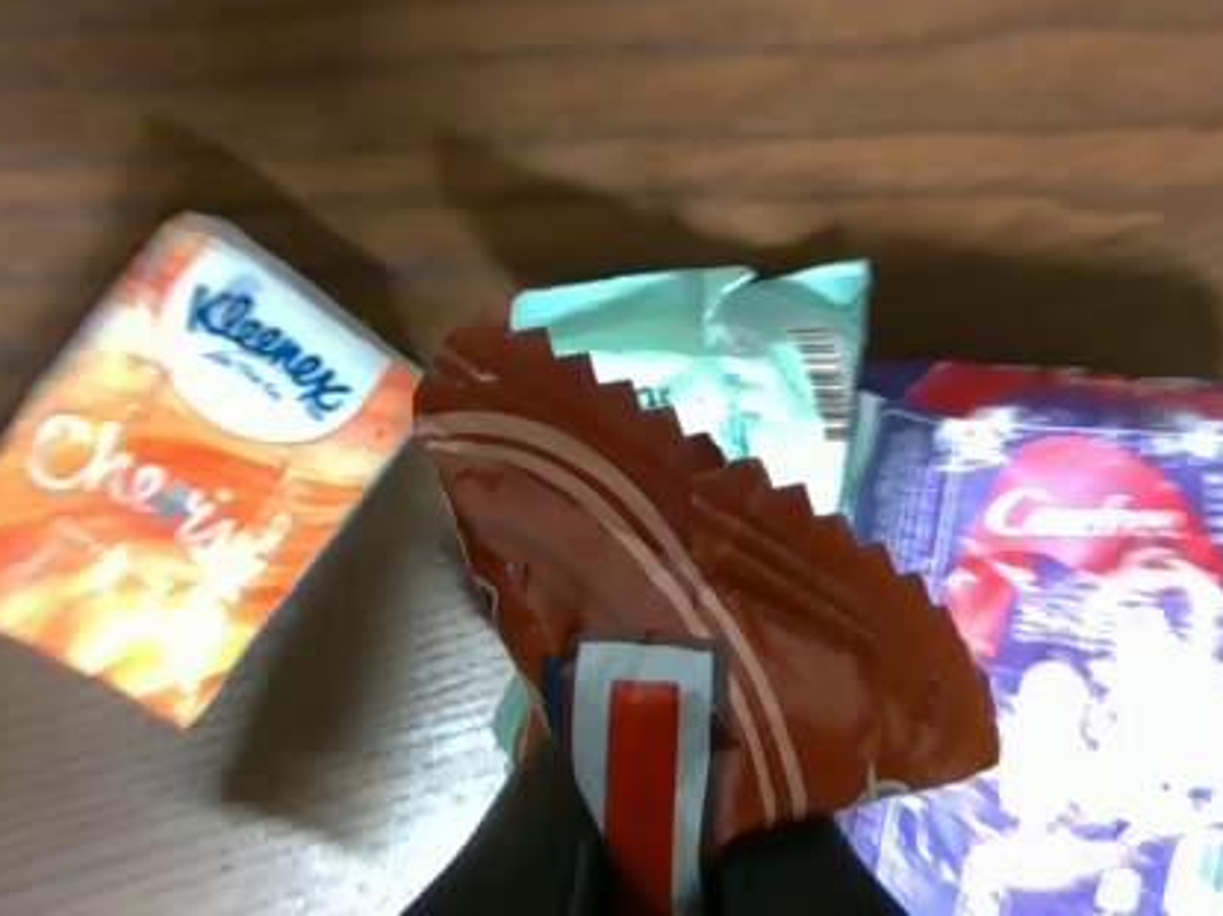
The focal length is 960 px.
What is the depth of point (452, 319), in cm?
19.3
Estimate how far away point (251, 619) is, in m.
0.16
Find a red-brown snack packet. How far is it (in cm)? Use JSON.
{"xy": [691, 590], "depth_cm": 8.0}
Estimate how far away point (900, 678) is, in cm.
8.2
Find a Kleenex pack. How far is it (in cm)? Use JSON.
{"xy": [160, 505], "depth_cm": 15.6}
